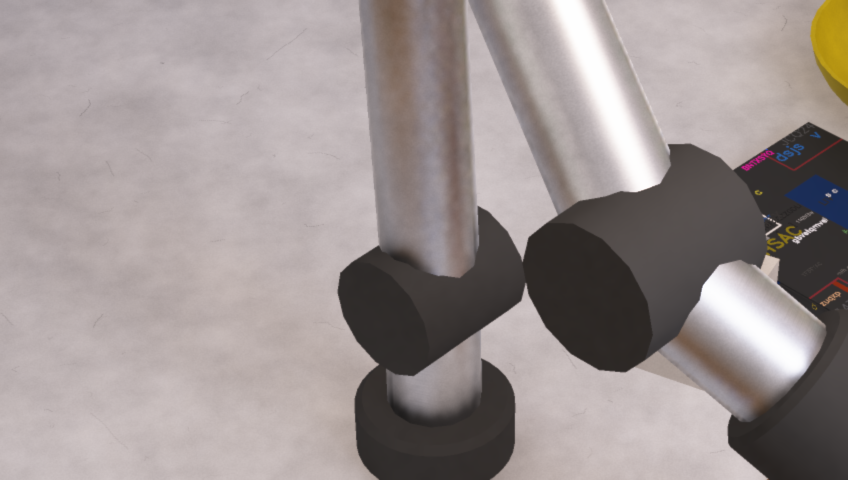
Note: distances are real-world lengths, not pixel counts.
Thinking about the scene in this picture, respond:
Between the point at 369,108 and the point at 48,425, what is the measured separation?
0.283m

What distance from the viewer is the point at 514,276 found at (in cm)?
103.4

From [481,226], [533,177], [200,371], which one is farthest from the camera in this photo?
[533,177]

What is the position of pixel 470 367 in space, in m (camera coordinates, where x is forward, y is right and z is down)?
(1.052, 0.023, 0.064)

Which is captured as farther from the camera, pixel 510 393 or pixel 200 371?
pixel 200 371

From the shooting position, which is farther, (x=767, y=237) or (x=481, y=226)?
(x=767, y=237)

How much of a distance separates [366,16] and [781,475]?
288 millimetres

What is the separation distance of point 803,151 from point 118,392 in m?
0.444

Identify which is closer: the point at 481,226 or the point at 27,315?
the point at 481,226

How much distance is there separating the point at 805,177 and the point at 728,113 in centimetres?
10.1

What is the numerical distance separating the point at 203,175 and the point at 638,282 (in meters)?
0.593

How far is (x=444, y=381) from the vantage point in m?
1.047

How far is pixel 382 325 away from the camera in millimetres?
1024

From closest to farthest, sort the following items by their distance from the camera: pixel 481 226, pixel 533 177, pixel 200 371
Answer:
pixel 481 226
pixel 200 371
pixel 533 177

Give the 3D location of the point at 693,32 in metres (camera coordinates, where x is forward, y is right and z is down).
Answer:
(1.423, 0.183, -0.141)

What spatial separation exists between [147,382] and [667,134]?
382mm

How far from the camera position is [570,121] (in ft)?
2.582

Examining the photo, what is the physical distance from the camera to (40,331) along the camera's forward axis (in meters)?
1.187

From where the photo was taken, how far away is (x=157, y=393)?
1143mm

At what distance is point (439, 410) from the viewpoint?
1058mm

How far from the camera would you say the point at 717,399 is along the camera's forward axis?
0.801 meters

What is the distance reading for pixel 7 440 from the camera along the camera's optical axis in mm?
1115

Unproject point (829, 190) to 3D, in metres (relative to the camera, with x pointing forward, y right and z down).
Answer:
(1.250, 0.242, -0.030)
